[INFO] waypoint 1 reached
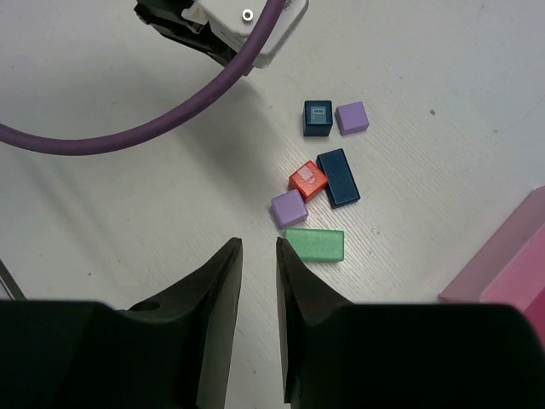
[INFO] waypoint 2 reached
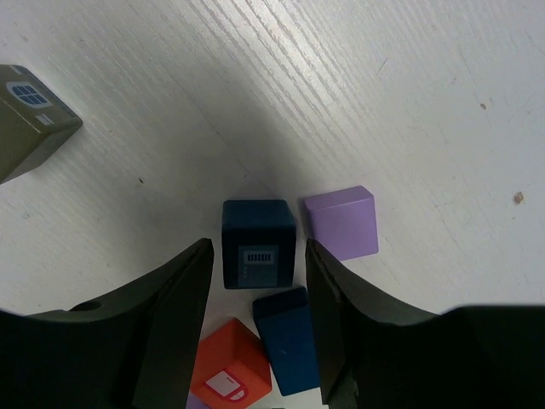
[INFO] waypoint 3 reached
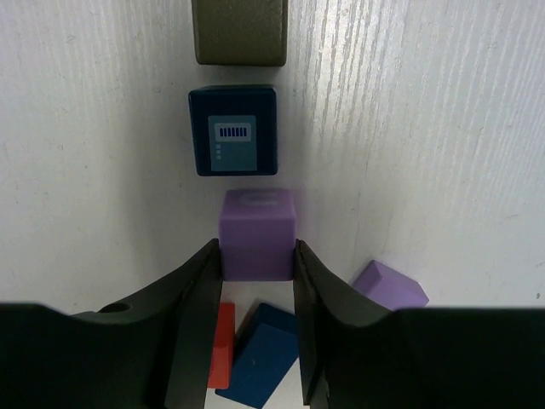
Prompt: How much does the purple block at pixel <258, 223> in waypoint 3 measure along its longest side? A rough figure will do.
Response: It measures roughly 40mm.

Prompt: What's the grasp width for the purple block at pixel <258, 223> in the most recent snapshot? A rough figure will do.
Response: Just about 29mm.

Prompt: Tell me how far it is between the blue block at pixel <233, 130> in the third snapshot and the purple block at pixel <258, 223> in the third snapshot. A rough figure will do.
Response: My estimate is 35mm.

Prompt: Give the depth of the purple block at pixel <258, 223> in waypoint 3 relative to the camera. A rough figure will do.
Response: The camera is 125mm from the purple block at pixel <258, 223> in waypoint 3.

